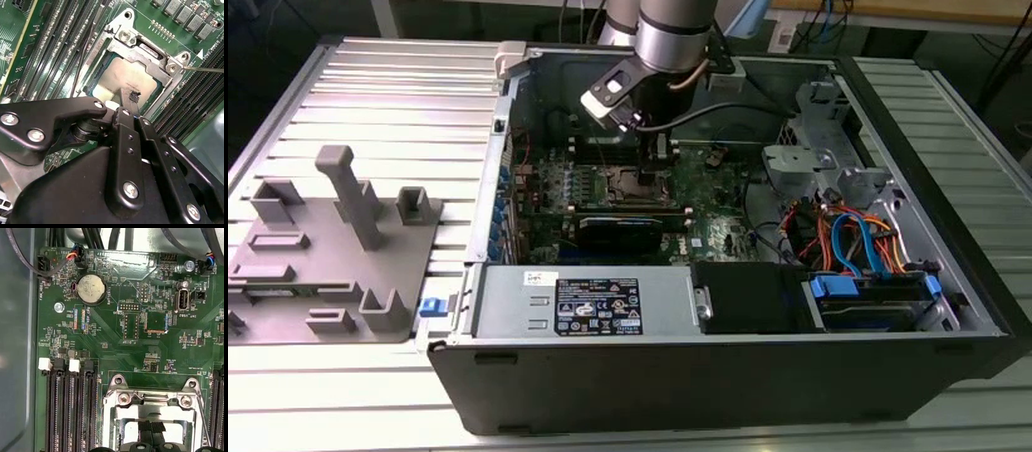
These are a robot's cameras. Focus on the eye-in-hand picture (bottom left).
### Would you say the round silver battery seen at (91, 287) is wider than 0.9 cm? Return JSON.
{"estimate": true}

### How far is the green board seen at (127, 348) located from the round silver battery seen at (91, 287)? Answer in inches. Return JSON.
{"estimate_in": 2.0}

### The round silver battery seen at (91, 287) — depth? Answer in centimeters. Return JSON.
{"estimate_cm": 15.4}

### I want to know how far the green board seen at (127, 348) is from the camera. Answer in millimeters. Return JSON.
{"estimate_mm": 164}

